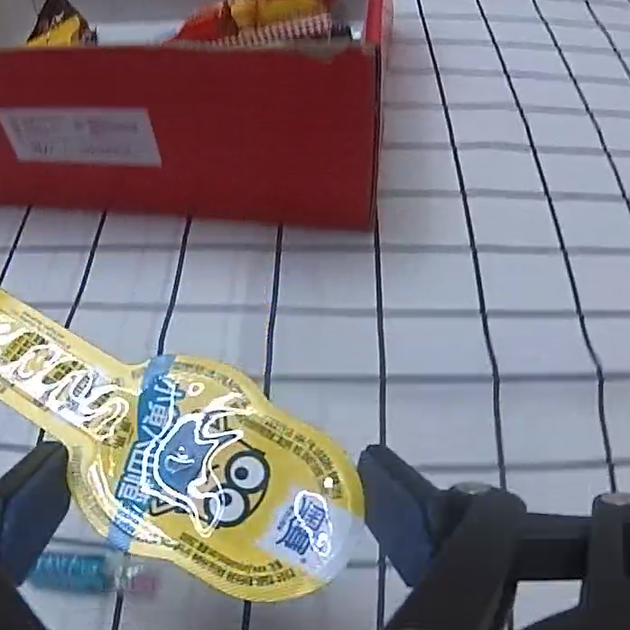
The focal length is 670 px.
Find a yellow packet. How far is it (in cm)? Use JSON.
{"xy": [188, 468], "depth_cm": 14.1}
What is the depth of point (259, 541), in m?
0.133
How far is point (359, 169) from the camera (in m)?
0.287
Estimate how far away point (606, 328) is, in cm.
26.7
